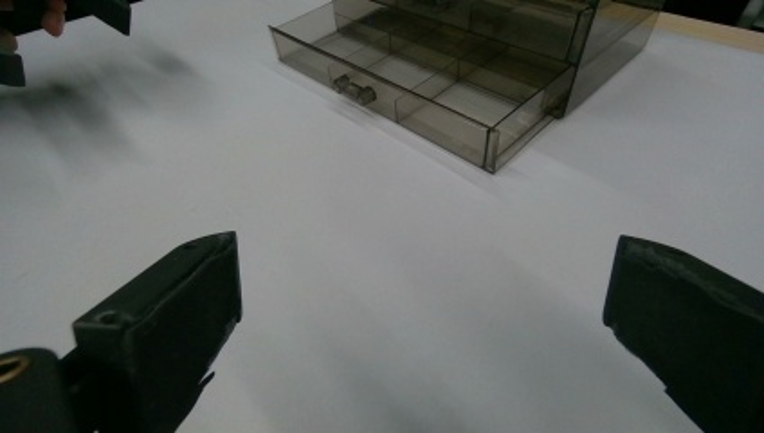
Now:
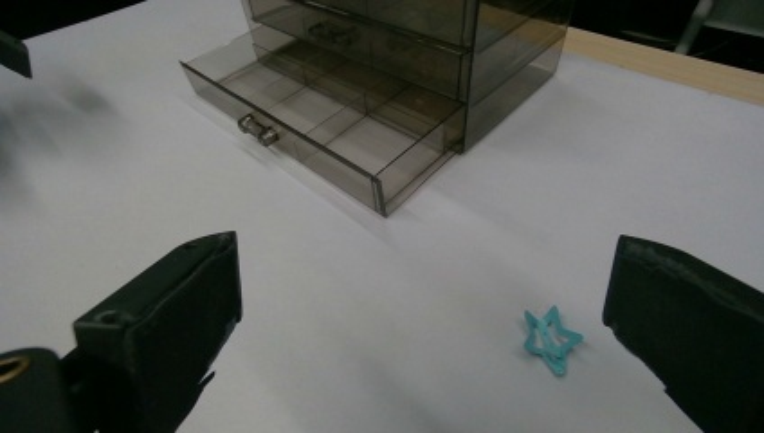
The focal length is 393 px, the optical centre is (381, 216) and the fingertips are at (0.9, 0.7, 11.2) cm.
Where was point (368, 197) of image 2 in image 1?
[474, 154]
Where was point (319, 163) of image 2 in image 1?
[418, 123]
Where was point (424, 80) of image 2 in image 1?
[527, 42]
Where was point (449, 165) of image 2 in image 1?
[549, 129]
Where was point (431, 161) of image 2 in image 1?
[533, 123]
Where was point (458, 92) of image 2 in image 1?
[568, 52]
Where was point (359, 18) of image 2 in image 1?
out of view
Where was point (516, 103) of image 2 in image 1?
[609, 74]
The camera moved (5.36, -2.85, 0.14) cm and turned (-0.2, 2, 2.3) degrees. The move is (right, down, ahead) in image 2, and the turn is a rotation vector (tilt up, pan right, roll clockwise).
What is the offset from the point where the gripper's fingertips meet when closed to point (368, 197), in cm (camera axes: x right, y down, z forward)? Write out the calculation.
Same point in image 1: (474, 154)
Lens distortion: small
Without the rotation = (474, 154) rotated by (0.2, -2, -2.3) degrees = (457, 150)
Shift in x = 457 - 368 = 89 px
Pixels from centre = 457 - 381 = 76 px
Depth = (focal length * move right - pixels from centre * move ahead) / shift = (393 * 5.36 - 76 * 0.14) / 89 = (2106.48 - 10.64) / 89 = 2095.84 / 89 = 23.5 cm
Right of the camera = (x - centre x) * depth / focal length = (368 - 381) * 23.5 / 393 = -0.8 cm
Down from the camera = (y - centre y) * depth / focal length = (197 - 216) * 23.5 / 393 = -1.1 cm
Offset = (right, down, depth) - fingertips = (-0.8, -1.1, 23.5) - (0.9, 0.7, 11.2) = (-1.7, -1.8, 12.3) cm
Between the fingers? no
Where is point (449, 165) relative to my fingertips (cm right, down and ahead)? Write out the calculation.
Same point in image 1: (549, 129)
Lens distortion: small
Without the rotation = (549, 129) rotated by (0.2, -2, -2.3) degrees = (530, 122)
Shift in x = 530 - 449 = 81 px
Pixels from centre = 530 - 381 = 149 px
Depth = (focal length * move right - pixels from centre * move ahead) / shift = (393 * 5.36 - 149 * 0.14) / 81 = (2106.48 - 20.86) / 81 = 2085.62 / 81 = 25.7 cm
Right of the camera = (x - centre x) * depth / focal length = (449 - 381) * 25.7 / 393 = 4.4 cm
Down from the camera = (y - centre y) * depth / focal length = (165 - 216) * 25.7 / 393 = -3.3 cm
Offset = (right, down, depth) - fingertips = (4.4, -3.3, 25.7) - (0.9, 0.7, 11.2) = (3.5, -4.0, 14.5) cm
Between the fingers? no
